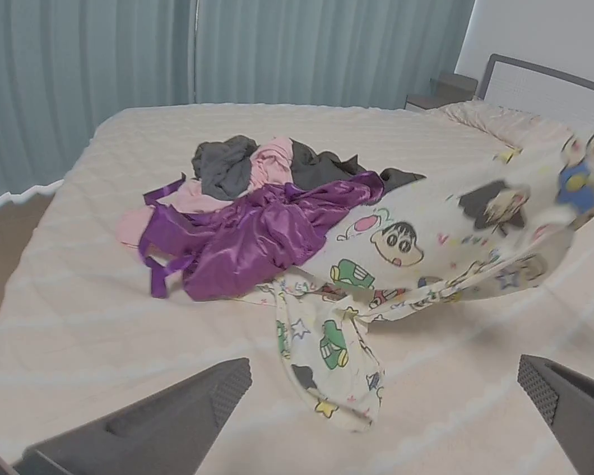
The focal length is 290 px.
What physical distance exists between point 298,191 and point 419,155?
1.862 ft

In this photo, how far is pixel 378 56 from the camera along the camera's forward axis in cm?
148.0

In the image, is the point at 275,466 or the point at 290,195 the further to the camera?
the point at 290,195

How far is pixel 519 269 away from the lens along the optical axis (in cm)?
20.5

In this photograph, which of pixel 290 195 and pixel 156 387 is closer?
pixel 156 387

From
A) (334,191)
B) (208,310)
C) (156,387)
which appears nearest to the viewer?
(156,387)

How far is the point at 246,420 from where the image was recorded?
0.791 ft

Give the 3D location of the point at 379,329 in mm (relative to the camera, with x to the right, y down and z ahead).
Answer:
(91, 107, 320)

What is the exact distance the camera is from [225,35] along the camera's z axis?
1.22 m

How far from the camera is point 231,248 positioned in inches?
13.55

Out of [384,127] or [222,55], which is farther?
[222,55]

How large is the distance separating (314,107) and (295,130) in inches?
15.64

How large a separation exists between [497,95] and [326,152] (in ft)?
5.17

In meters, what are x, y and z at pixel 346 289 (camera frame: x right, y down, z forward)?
(0.053, 0.059, 0.323)

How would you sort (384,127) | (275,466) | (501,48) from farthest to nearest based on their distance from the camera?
(501,48) → (384,127) → (275,466)

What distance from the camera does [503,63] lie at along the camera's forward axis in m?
1.27

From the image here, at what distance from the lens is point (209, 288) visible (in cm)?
34.0

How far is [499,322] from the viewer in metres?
0.31

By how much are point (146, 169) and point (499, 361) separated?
0.73 metres

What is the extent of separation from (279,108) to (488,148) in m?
0.89

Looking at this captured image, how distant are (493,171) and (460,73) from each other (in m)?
2.04

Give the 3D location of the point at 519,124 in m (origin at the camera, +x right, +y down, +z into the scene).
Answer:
(1.068, -0.569, 1.082)

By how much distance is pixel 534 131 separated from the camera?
1.00 metres
